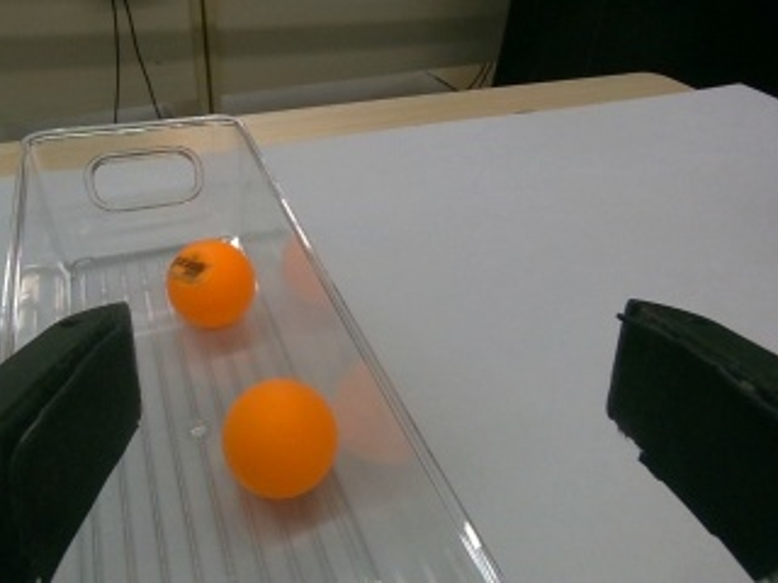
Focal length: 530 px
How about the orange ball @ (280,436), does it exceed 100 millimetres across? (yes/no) No.
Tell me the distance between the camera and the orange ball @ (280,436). 175 millimetres.
